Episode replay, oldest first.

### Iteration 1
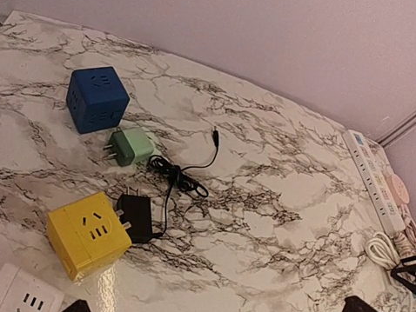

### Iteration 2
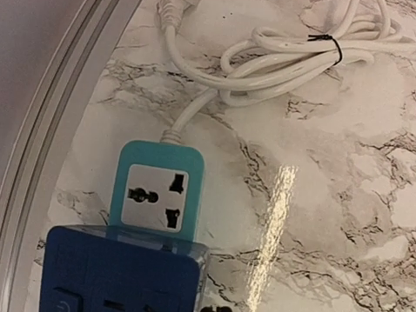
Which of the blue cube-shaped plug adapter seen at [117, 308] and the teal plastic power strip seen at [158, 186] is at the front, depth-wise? The blue cube-shaped plug adapter
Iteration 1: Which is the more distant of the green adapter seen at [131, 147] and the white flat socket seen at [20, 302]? The green adapter
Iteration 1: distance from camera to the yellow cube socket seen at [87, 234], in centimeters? 23.5 cm
